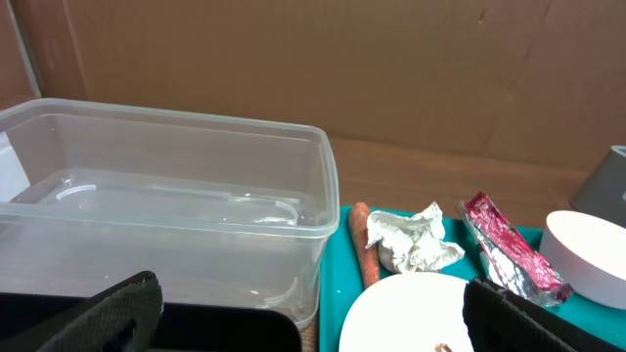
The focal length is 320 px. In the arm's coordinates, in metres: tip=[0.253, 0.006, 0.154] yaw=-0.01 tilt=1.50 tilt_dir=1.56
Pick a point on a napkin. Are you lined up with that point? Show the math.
Napkin: at (416, 238)
Where the gripper would land, going straight down: below the picture
Offset right in the picture ~ 0.120 m
Offset up in the picture ~ 0.177 m
Picture right, in the arm's axes = (cos(yaw), sin(yaw)) = (cos(-0.01), sin(-0.01)) = (1.000, -0.010)
Picture up, in the arm's axes = (-sin(yaw), cos(yaw)) = (0.010, 1.000)
Move = offset right * picture right + offset up * picture up = 0.120 * (1.000, -0.010) + 0.177 * (0.010, 1.000) = (0.122, 0.176) m
Target = tip + move = (0.253, 0.006) + (0.122, 0.176) = (0.375, 0.182) m
Distance to move = sqrt(0.122**2 + 0.176**2) = 0.214 m
Lined up (within 0.02 m)? 0.214 >= 0.02, so no
